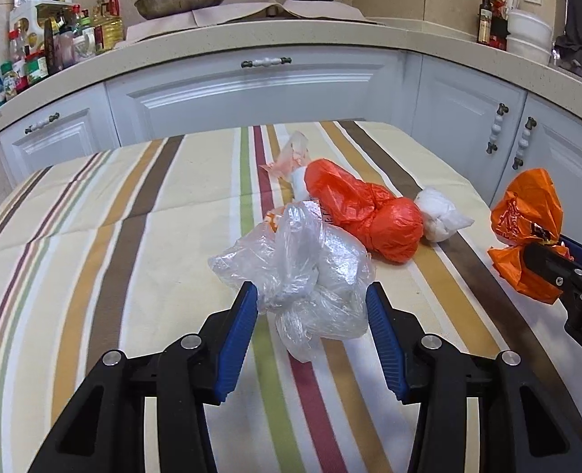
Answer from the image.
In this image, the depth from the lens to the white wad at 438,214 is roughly 194 mm.
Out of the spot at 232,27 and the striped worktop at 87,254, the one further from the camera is the spot at 232,27.
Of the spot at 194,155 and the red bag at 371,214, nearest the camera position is the red bag at 371,214.
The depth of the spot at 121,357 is 68 mm.
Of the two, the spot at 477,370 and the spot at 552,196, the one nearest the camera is the spot at 477,370.
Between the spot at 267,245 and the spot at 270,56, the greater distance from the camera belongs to the spot at 270,56.
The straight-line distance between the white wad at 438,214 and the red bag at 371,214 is 59 mm.
